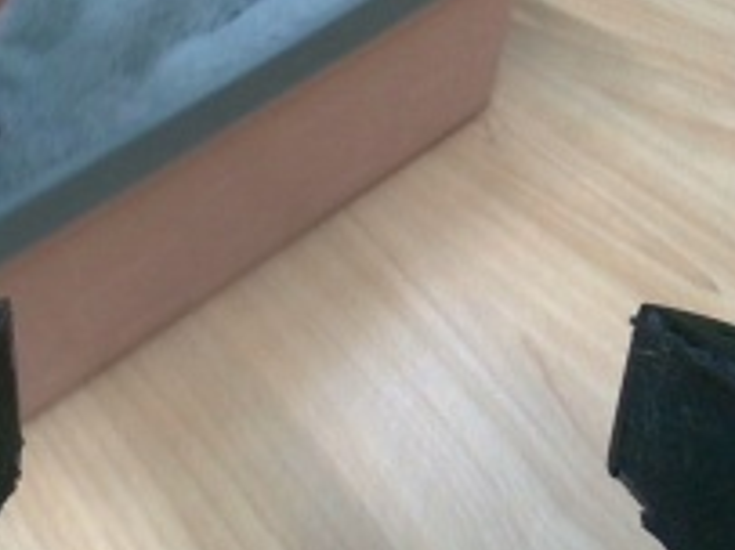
Which is nearer to us in this shot, the point at (660, 135) or the point at (555, 537)? Between the point at (660, 135) and the point at (555, 537), the one closer to the camera is the point at (555, 537).
I need to know which is nearer the camera, the point at (305, 106) or the point at (269, 244). Of the two, the point at (305, 106) and the point at (269, 244), the one nearest the camera is the point at (305, 106).
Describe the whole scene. A box-like object with a pinkish-brown side and a grey-blue rim sits on a light wooden surface, with soft-looking grey-blue material inside the rim. Two dark gripper fingers show at the left and right edges, with nothing held between them.
From where this photo was taken, how far away is the spot at (269, 153)? The spot at (269, 153) has a depth from the camera of 22.9 cm.
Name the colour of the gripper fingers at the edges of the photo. Black.
Say how far the spot at (269, 153) is from the point at (305, 106). The straight-line distance between the spot at (269, 153) and the point at (305, 106) is 1.7 cm.
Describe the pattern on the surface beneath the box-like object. It has a streaky wood grain running across it.
